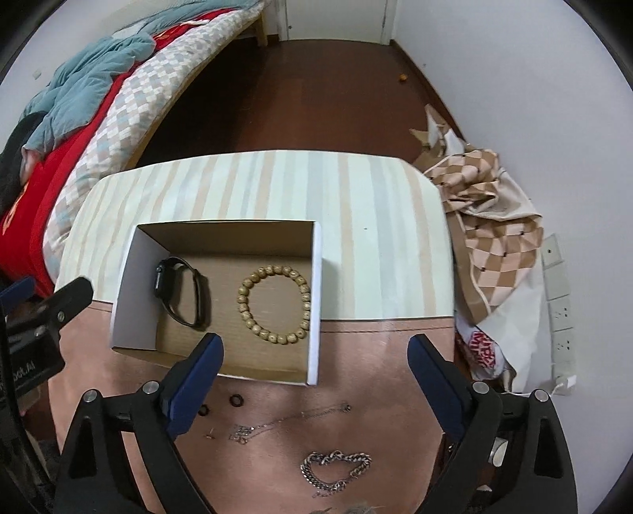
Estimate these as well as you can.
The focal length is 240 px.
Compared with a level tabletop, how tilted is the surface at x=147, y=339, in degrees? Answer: 89°.
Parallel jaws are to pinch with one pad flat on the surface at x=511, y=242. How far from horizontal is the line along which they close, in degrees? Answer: 47°.
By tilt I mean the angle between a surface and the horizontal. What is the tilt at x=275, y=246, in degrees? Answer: 86°.
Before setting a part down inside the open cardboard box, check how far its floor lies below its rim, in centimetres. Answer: 7.0 centimetres.
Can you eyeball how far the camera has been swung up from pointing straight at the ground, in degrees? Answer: 21°.
